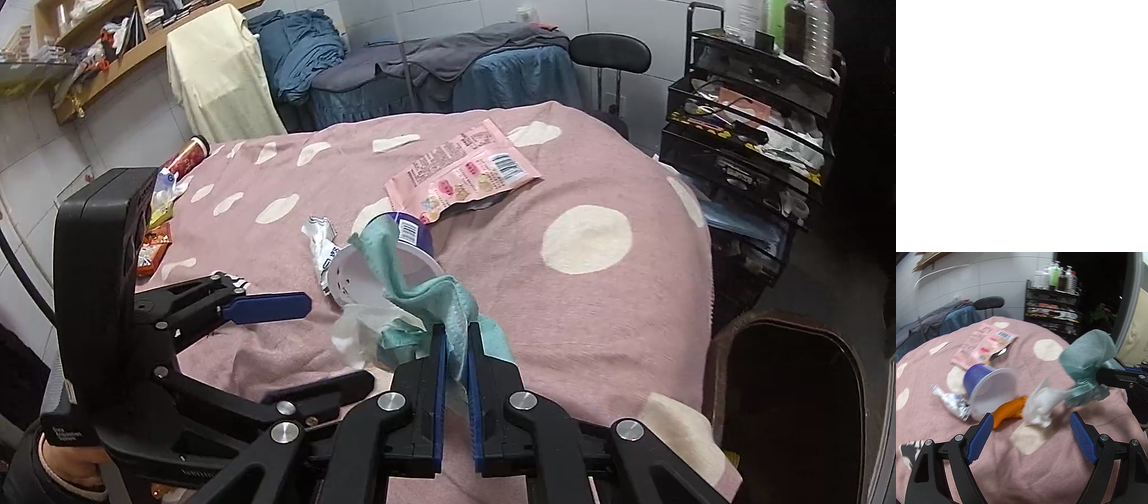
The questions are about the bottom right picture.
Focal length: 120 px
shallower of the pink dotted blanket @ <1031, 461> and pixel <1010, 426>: the pink dotted blanket @ <1031, 461>
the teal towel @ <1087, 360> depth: 9 centimeters
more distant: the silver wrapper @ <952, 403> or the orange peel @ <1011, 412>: the orange peel
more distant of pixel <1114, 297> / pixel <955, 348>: pixel <1114, 297>
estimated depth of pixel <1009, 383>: 19 centimeters
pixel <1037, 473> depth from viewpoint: 9 centimeters
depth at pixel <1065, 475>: 9 centimeters
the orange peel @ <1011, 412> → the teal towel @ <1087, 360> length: 14 centimeters
